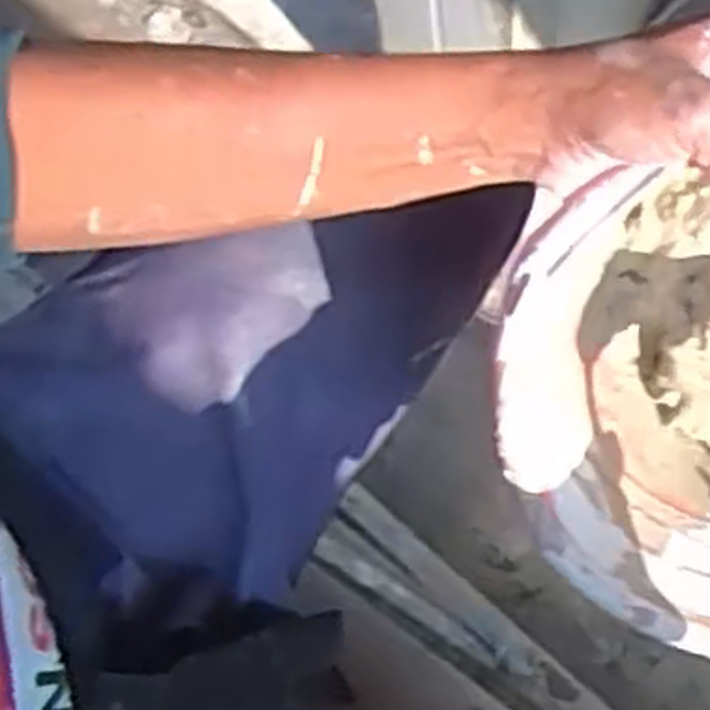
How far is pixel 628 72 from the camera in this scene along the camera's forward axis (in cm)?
40.6

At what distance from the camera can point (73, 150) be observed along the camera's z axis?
0.441m

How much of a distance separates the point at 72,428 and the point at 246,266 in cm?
11.8

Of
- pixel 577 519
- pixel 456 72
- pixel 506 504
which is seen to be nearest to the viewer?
pixel 456 72

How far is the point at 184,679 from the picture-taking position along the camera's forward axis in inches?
22.44

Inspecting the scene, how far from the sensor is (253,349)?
64.8 cm

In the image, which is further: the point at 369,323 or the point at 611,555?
the point at 369,323

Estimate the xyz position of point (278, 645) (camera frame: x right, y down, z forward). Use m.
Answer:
(-0.036, 0.143, 0.626)

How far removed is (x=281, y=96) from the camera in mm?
438

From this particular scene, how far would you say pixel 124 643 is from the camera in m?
0.586

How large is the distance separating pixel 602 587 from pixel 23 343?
1.085 feet

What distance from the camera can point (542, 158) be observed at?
43.8 cm

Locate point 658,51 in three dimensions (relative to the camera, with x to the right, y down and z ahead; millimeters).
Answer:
(110, -110, 412)

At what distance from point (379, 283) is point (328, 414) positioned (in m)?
0.078

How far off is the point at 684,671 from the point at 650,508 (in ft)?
4.856

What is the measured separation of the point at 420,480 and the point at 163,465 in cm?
151.1

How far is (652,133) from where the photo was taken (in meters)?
0.401

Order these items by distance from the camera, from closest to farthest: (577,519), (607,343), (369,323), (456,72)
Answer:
(456,72), (577,519), (607,343), (369,323)

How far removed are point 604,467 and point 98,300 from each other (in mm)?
285

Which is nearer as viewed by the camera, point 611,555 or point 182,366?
point 611,555

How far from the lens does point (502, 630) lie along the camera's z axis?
1.036 meters

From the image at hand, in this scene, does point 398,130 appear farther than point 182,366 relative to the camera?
No

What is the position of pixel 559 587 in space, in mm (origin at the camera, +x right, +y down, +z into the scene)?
(344, 387, 2016)
